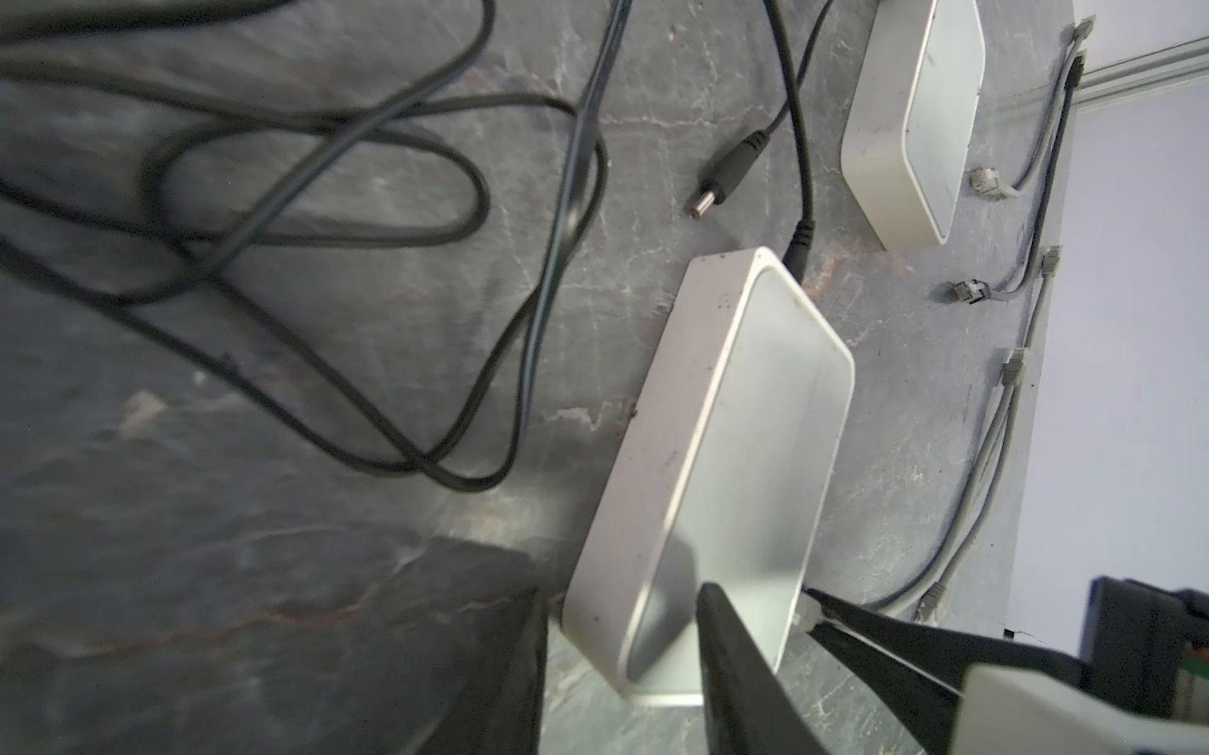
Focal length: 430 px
- length the switch at (732, 424) please
- roughly 103 millimetres
